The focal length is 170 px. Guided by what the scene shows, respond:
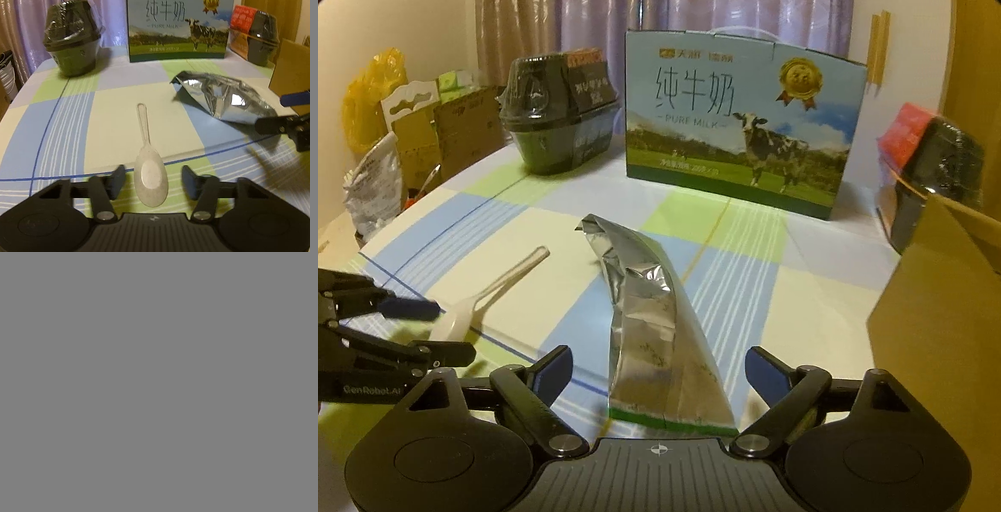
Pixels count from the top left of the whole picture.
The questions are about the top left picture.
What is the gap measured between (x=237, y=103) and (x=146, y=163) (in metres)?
0.14

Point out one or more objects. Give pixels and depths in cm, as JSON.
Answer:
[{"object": "white plastic spoon", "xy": [149, 164], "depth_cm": 16.0}, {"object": "dark wrapped bowl", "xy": [73, 38], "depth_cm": 25.7}, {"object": "pouch", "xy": [221, 102], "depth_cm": 21.7}, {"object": "milk carton box", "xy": [179, 25], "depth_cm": 33.8}, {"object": "checked tablecloth", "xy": [73, 125], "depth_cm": 22.6}]

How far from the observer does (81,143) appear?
0.661 ft

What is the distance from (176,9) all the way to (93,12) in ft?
0.59

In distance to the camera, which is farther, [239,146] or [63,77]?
[63,77]

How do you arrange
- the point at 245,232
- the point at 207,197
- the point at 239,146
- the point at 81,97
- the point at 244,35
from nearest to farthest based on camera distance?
1. the point at 245,232
2. the point at 207,197
3. the point at 239,146
4. the point at 81,97
5. the point at 244,35

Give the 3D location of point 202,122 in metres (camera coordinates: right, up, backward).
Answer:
(0.068, 0.005, -0.233)

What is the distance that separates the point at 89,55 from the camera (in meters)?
0.31

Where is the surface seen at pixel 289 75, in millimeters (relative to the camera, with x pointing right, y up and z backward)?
(279, 108, -252)

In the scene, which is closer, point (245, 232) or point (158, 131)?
point (245, 232)

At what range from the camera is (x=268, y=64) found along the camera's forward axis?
44.5 centimetres

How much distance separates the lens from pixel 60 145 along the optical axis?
197 mm

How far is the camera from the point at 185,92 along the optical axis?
0.29 metres

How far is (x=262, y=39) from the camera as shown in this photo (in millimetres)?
355

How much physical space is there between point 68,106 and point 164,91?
17.0 cm

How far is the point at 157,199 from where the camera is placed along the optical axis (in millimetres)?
148

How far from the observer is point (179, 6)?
303 mm

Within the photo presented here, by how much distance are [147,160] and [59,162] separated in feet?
0.37
